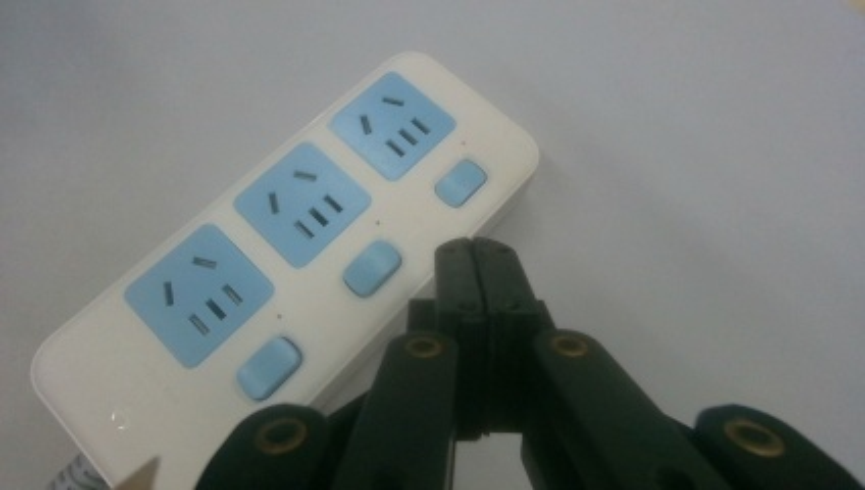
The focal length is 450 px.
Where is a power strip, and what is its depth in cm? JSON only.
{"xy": [239, 323], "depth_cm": 13.3}
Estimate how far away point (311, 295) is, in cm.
13.7
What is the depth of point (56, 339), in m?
0.130
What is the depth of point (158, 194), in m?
0.178
